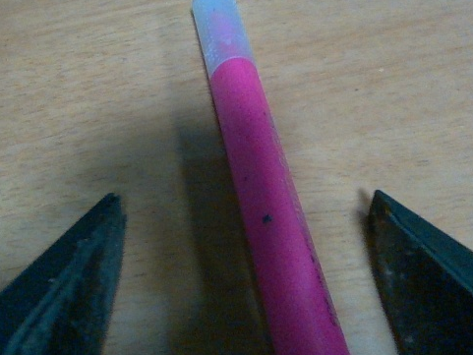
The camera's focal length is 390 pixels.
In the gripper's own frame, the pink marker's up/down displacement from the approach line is 1.0 centimeters down.
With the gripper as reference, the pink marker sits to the right.
